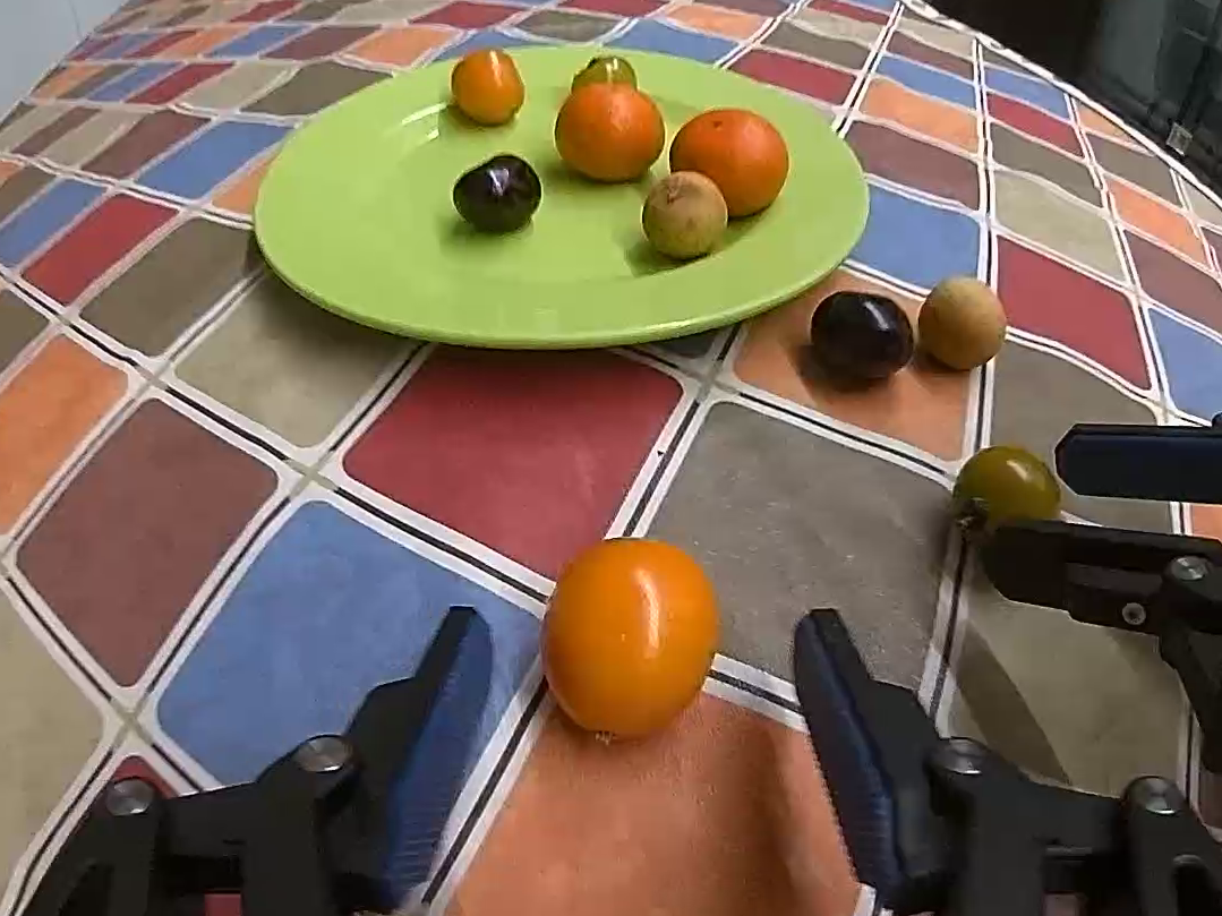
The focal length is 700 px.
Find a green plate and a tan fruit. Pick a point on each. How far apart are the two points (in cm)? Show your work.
Green plate: at (356, 220), depth ~ 21.3 cm
Tan fruit: at (683, 210), depth ~ 19.7 cm
Difference in the image plane ~ 10.9 cm
Depth difference = 21.3 - 19.7 = 1.6 cm
Straight-line distance = sqrt(difference in the image plane**2 + depth difference**2) = sqrt(10.9**2 + 1.6**2) = 11.0 cm
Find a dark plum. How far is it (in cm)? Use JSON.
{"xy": [501, 195], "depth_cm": 20.5}
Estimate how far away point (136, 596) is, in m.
0.133
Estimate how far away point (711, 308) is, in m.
0.175
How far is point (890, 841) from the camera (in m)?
0.065
